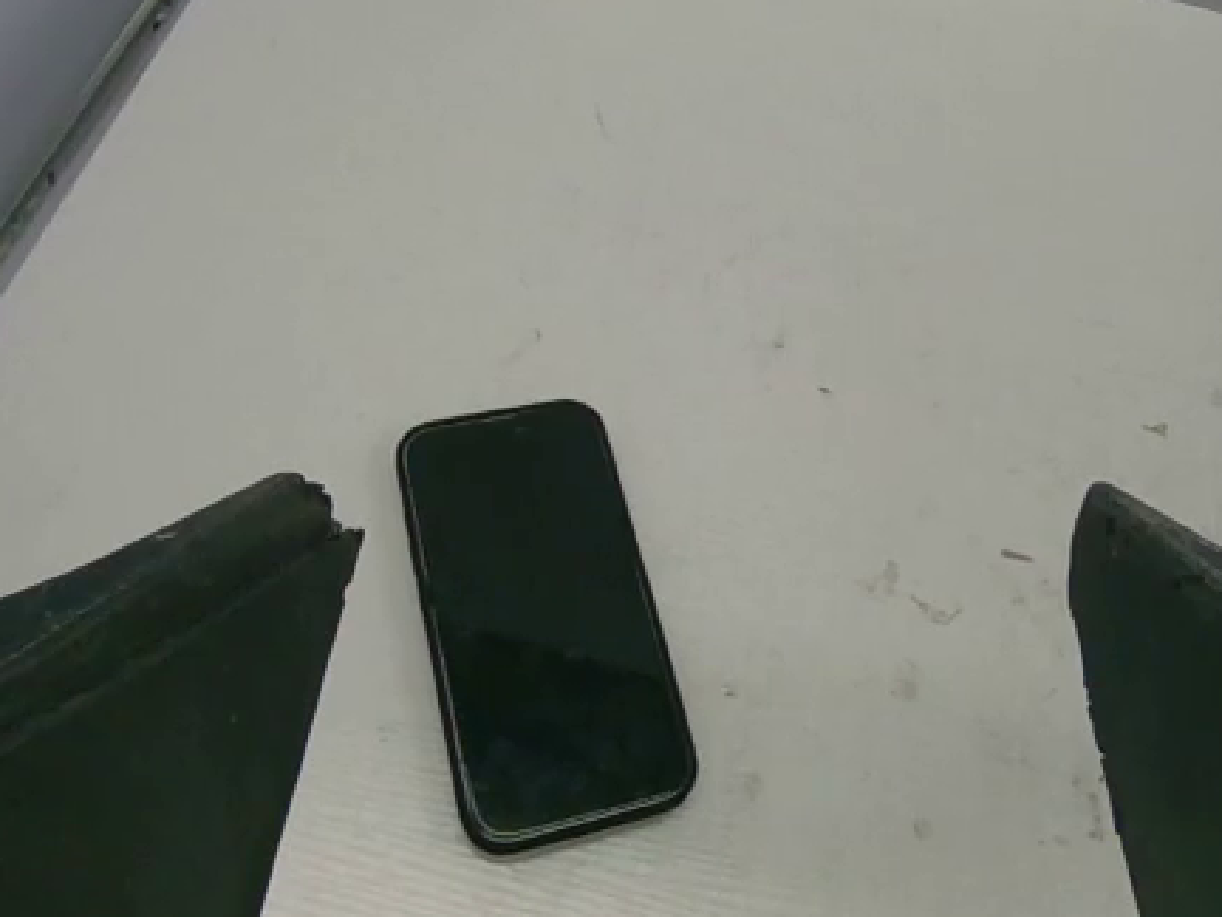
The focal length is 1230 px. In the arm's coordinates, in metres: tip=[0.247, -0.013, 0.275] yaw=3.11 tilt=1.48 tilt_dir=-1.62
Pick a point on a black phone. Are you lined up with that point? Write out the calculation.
Black phone: at (541, 618)
Going straight down, the gripper lands at: (569, 904)
Error right in the image: about -0.017 m
Error up in the image: about 0.087 m
Image right, in the arm's axes = (cos(yaw), sin(yaw)) = (cos(3.11), sin(3.11)) = (-1.000, 0.032)
Image up, in the arm's axes = (-sin(yaw), cos(yaw)) = (-0.032, -1.000)
Move = error right * image right + error up * image up = -0.017 * (-1.000, 0.032) + 0.087 * (-0.032, -1.000) = (0.014, -0.088) m
Target = tip + move = (0.247, -0.013) + (0.014, -0.088) = (0.261, -0.101) m
Length of the move = sqrt(0.014^2 + (-0.088)^2) = 0.089 m
Lined up (within 0.02 m)? 0.089 >= 0.02, so no
